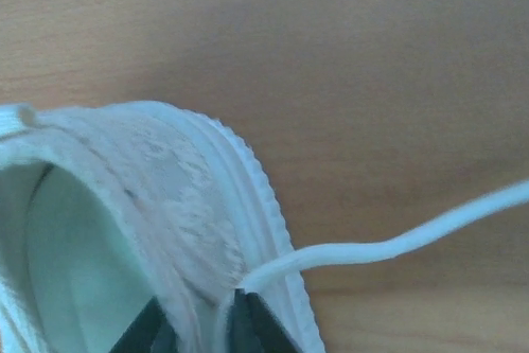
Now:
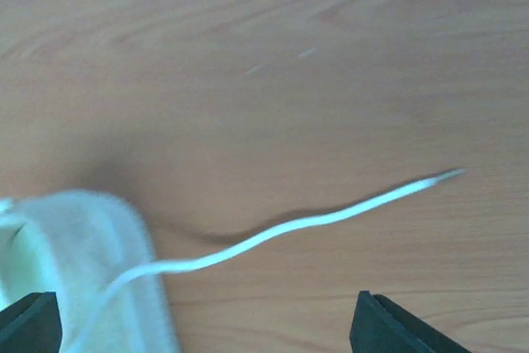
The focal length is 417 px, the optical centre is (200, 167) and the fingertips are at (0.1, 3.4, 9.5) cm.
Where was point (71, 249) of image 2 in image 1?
[161, 216]
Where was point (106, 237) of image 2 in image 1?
[217, 195]
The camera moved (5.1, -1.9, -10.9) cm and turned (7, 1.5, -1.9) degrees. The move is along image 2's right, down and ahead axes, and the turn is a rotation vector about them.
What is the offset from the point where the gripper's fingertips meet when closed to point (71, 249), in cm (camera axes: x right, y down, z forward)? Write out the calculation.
Same point in image 1: (161, 216)
Lens distortion: small
With the camera's turn undone = (161, 216) rotated by (-7, -1.5, 1.9) degrees = (146, 267)
Disparity in x = 146 - 71 = 75 px
Pixels from centre = 146 - 200 = -54 px
Depth = (focal length · move right - pixels from centre · move ahead) / disparity = (417 · 5.1 - (-54) · (-10.9)) / 75 = (2126.7 - 588.6) / 75 = 1538.1 / 75 = 20.5 cm
Right of the camera = (x - centre x) · depth / focal length = (71 - 200) · 20.5 / 417 = -6.3 cm
Down from the camera = (y - centre y) · depth / focal length = (249 - 167) · 20.5 / 417 = 4.0 cm
Offset = (right, down, depth) - fingertips = (-6.3, 4.0, 20.5) - (0.1, 3.4, 9.5) = (-6.4, 0.6, 11.0) cm
If I closed now, would that point be between the fingertips? no
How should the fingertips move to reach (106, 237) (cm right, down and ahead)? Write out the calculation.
Same point in image 1: (217, 195)
Lens distortion: small
With the camera's turn undone = (217, 195) rotated by (-7, -1.5, 1.9) degrees = (204, 247)
Disparity in x = 204 - 106 = 98 px
Pixels from centre = 204 - 200 = 4 px
Depth = (focal length · move right - pixels from centre · move ahead) / disparity = (417 · 5.1 - 4 · (-10.9)) / 98 = (2126.7 - (-43.6)) / 98 = 2170.3 / 98 = 22.1 cm
Right of the camera = (x - centre x) · depth / focal length = (106 - 200) · 22.1 / 417 = -5.0 cm
Down from the camera = (y - centre y) · depth / focal length = (237 - 167) · 22.1 / 417 = 3.7 cm
Offset = (right, down, depth) - fingertips = (-5.0, 3.7, 22.1) - (0.1, 3.4, 9.5) = (-5.1, 0.3, 12.6) cm
If I closed now, would that point be between the fingertips? no
